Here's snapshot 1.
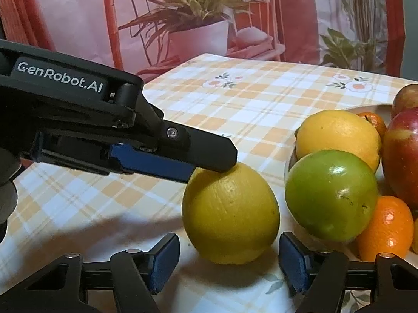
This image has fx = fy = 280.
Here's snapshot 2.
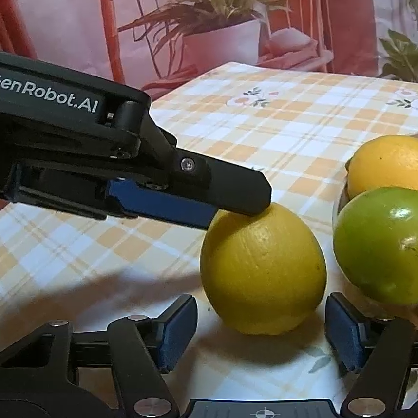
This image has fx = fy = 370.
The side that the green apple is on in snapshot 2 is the right.
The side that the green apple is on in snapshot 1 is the right.
